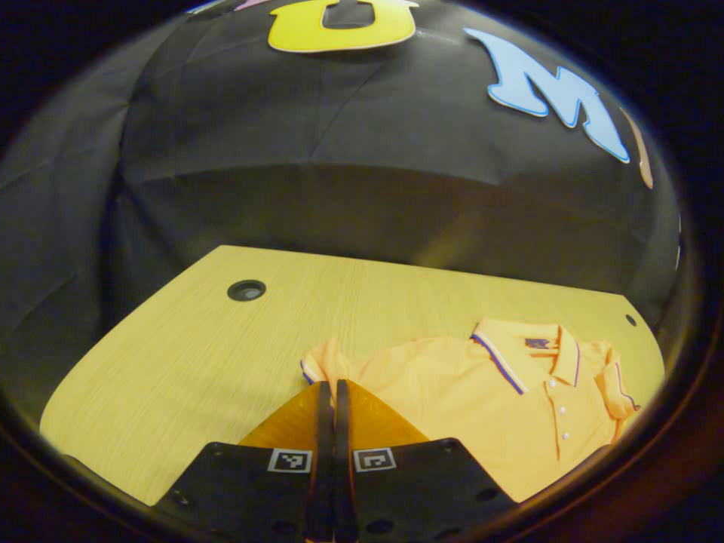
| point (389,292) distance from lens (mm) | 335 |
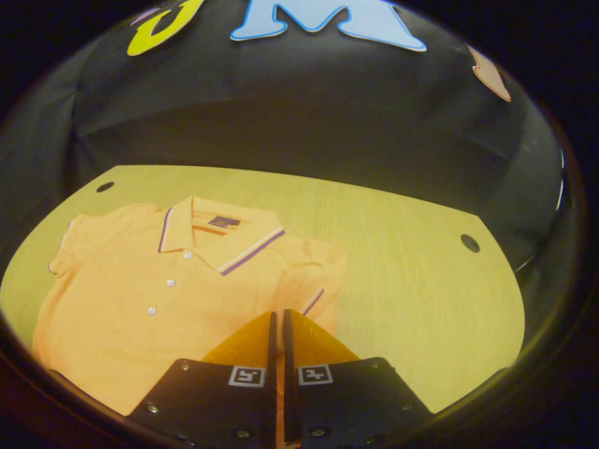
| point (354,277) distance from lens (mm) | 208 |
